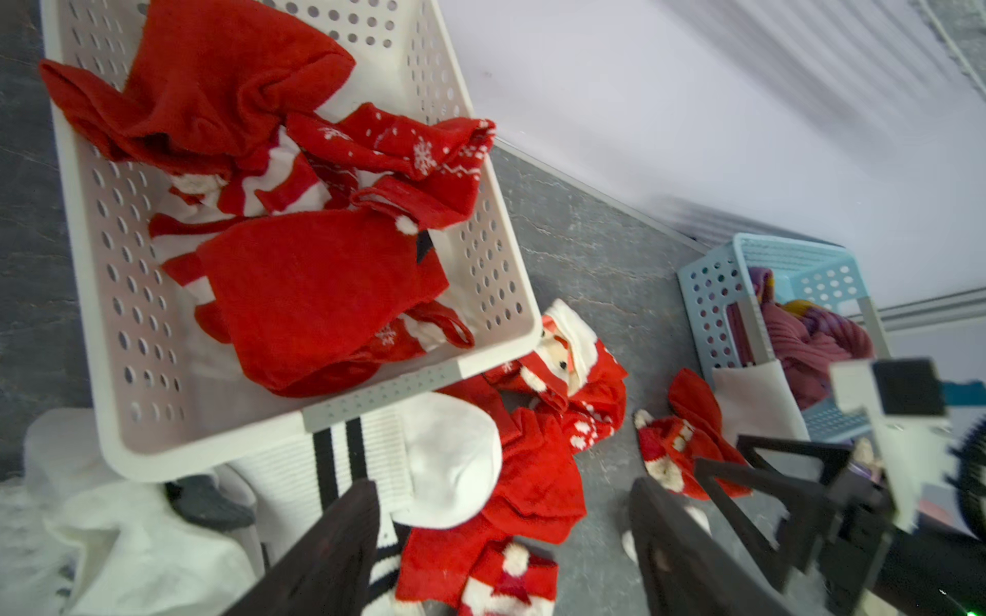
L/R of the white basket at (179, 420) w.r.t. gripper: left
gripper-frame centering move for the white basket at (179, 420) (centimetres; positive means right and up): (-16.5, -4.4)
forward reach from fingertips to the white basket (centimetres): 7.3
